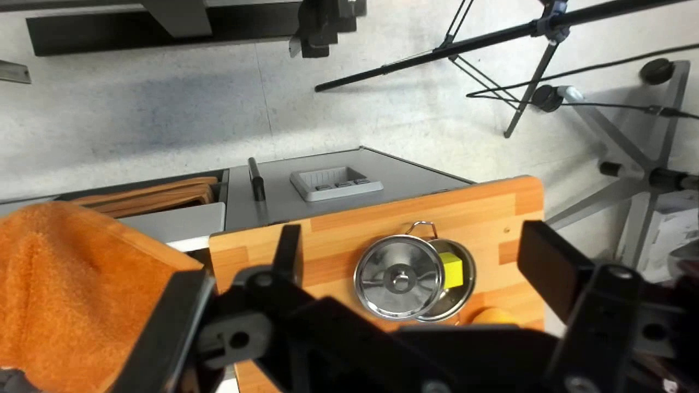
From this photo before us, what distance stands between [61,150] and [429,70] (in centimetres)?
87.3

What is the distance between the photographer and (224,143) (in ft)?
3.090

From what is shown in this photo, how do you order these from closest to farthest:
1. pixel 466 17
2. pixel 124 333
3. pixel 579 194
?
pixel 124 333 < pixel 466 17 < pixel 579 194

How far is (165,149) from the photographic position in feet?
2.990

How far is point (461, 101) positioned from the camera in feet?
3.534

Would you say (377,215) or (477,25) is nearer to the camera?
(377,215)

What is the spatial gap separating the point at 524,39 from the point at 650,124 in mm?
533

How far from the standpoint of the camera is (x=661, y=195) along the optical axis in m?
1.116

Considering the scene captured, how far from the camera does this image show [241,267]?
0.418 metres

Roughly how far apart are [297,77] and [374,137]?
0.243 metres

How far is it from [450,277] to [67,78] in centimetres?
86.8

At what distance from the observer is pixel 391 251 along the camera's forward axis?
43.4 centimetres

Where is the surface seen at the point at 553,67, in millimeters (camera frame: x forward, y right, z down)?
(1160, 591, -376)

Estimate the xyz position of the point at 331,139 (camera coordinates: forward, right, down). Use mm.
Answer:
(1007, -44, -145)

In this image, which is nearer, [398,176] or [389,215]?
[389,215]

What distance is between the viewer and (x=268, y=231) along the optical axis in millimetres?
419

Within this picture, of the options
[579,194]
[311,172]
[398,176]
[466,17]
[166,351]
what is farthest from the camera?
[579,194]

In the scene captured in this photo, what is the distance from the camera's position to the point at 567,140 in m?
1.194

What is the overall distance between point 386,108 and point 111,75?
2.056 ft

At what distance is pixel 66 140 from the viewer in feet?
2.817

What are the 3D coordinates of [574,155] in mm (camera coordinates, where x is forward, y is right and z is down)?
(1212, 680, -127)

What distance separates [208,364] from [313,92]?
3.030 ft
